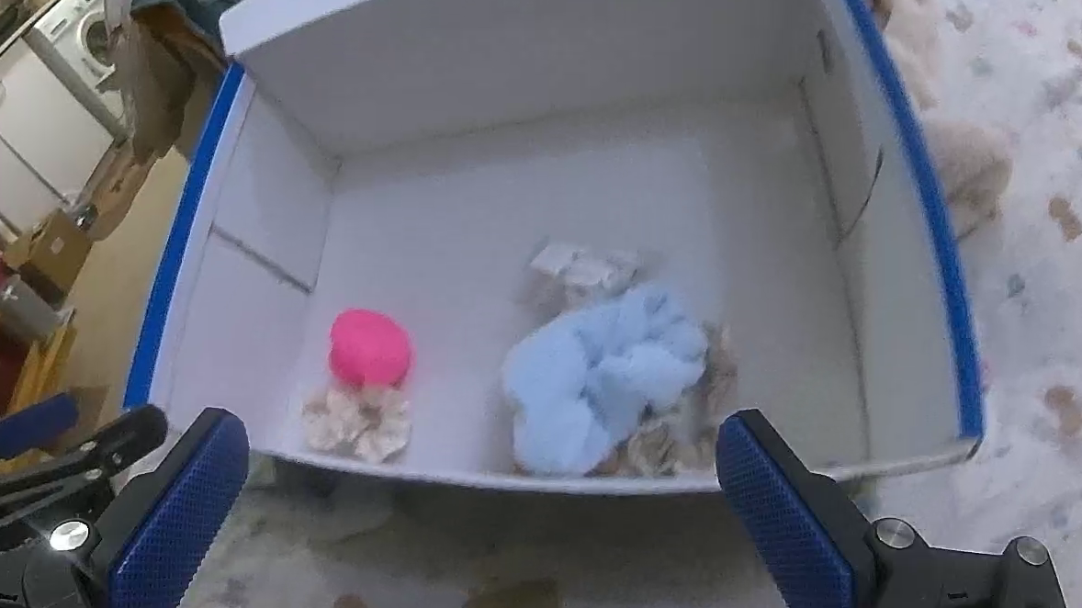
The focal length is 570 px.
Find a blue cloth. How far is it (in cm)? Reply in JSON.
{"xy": [580, 382], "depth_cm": 21.9}
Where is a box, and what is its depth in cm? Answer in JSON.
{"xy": [630, 50], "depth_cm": 29.4}
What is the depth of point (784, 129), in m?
0.28
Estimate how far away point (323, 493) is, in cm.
28.8
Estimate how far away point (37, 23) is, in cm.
195.6
